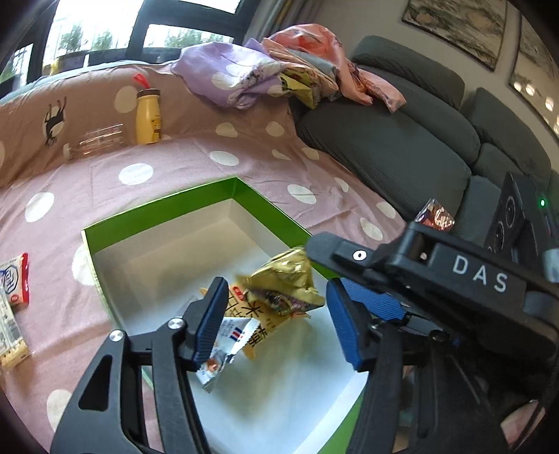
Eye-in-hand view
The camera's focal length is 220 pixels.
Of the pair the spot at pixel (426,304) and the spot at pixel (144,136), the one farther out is the spot at pixel (144,136).
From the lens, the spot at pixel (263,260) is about 10.9 inches away.
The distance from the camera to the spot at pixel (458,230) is 21.1 inches.
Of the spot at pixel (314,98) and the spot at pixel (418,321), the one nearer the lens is the spot at pixel (418,321).
